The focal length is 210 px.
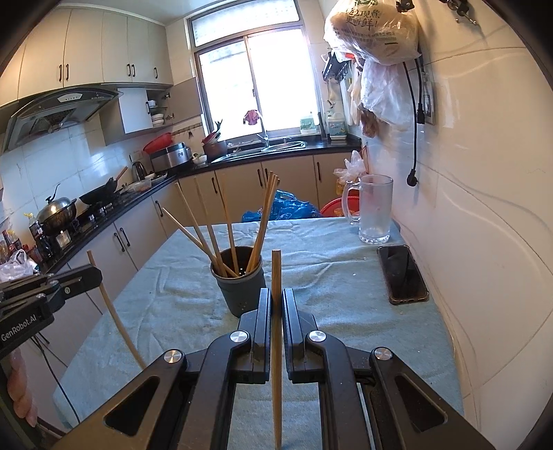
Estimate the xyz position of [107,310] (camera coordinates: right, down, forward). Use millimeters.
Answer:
(-408, 177, 386)

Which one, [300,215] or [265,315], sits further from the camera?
[300,215]

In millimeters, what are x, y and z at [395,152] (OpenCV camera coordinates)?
(492, -346, 697)

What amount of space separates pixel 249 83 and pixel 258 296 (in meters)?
2.09

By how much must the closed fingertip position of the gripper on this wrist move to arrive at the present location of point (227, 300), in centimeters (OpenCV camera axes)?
(-7.7, 6.7, 21.1)

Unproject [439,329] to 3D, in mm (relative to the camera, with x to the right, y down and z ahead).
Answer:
(270, 145, 240)

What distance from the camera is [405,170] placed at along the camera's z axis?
63.1cm

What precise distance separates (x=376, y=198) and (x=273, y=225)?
307 mm

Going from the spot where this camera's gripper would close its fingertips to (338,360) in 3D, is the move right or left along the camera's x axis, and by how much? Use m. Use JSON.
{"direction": "right", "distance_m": 0.023}

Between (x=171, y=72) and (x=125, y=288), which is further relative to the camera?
(x=171, y=72)

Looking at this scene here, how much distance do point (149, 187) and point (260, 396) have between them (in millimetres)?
1516

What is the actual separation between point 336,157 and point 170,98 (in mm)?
1792

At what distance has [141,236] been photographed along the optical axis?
1195mm

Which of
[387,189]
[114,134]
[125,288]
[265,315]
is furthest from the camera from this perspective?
[114,134]

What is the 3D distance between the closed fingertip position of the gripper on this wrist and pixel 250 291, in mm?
196

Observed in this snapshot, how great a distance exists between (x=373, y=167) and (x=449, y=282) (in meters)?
0.84

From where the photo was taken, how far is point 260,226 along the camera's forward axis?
1.022 feet

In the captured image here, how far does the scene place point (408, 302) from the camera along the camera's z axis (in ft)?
1.00

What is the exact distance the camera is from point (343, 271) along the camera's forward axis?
410 mm

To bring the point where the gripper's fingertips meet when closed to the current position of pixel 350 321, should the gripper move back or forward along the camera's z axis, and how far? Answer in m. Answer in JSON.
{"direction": "forward", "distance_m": 0.177}

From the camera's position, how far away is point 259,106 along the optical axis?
68.94 inches

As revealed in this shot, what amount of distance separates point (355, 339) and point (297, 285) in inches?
6.24

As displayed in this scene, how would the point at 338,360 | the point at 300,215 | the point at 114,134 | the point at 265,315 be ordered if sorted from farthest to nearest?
1. the point at 114,134
2. the point at 300,215
3. the point at 265,315
4. the point at 338,360

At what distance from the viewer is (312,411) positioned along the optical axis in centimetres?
19.5

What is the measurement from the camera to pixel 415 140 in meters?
0.48

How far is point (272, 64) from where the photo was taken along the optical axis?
59.84 inches
